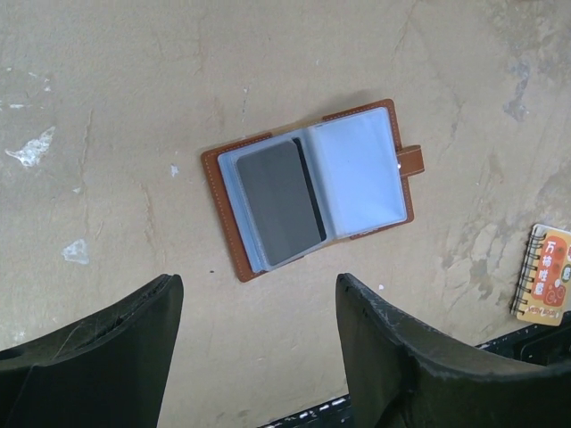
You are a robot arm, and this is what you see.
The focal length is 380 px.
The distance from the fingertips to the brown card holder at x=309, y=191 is 15.9 centimeters.
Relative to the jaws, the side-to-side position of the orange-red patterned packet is 31.0 centimeters right.
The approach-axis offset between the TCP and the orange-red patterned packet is 15.9 centimeters.
